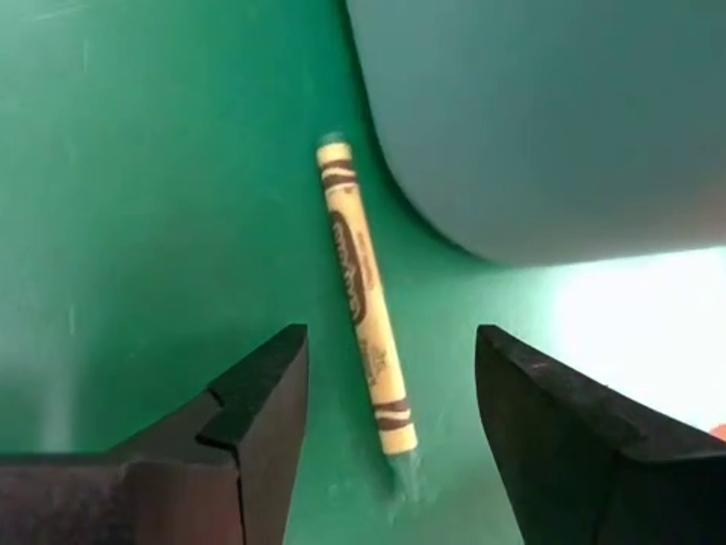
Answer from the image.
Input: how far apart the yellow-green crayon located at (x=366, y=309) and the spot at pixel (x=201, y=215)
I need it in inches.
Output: That's roughly 1.8 inches.
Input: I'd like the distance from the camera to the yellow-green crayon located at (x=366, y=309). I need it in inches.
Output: Close to 4.7 inches.
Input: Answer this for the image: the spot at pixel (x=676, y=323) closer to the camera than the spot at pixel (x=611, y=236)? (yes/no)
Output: no
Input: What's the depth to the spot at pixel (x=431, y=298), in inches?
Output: The depth is 5.3 inches.
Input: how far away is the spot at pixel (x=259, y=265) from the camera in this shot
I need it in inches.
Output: The camera is 4.6 inches from the spot at pixel (x=259, y=265).
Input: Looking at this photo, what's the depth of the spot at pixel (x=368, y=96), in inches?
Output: The depth is 5.1 inches.
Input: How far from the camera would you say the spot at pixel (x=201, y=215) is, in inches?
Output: Looks like 4.5 inches.
